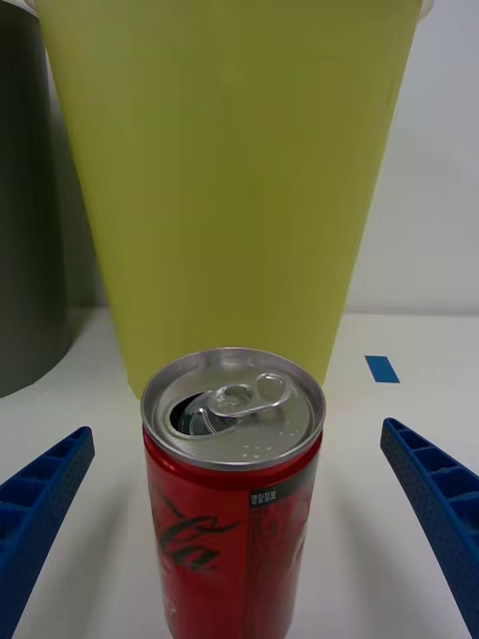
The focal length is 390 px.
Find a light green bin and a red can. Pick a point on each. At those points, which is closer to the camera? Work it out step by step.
Light green bin: at (230, 180), depth ~ 17.2 cm
Red can: at (232, 495), depth ~ 9.3 cm
Compare the depths: 9.3 < 17.2
Answer: red can
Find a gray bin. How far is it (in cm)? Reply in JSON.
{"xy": [30, 210], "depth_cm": 24.8}
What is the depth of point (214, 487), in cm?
9.2
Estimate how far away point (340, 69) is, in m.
0.158
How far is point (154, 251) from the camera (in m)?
0.196
